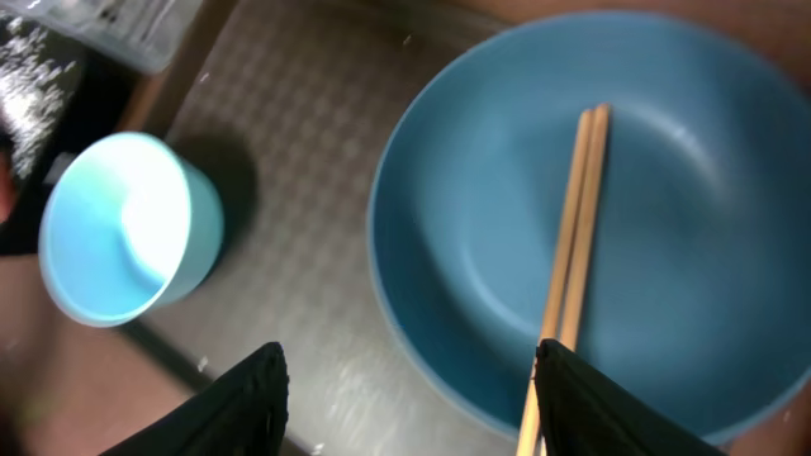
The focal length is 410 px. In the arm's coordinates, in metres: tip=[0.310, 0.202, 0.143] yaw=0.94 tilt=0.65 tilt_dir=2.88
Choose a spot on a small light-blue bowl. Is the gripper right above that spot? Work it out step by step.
Small light-blue bowl: pixel (131, 229)
Spot straight below the gripper: (467, 330)
Offset right in the image ≈ -0.252 m
Offset up in the image ≈ 0.065 m
Image right, in the arm's axes = (cos(yaw), sin(yaw)) = (cos(0.94), sin(0.94)) = (0.590, 0.808)
Image up, in the arm's axes = (-sin(yaw), cos(yaw)) = (-0.808, 0.590)
Move = offset right × image right + offset up × image up = -0.252 × (0.590, 0.808) + 0.065 × (-0.808, 0.590) = (-0.201, -0.165) m
New position = tip + move = (0.310, 0.202) + (-0.201, -0.165) = (0.109, 0.037) m
Distance to move = √((-0.201)² + (-0.165)²) = 0.260 m
Lined up (within 0.02 m)? 0.260 ≥ 0.02, so no
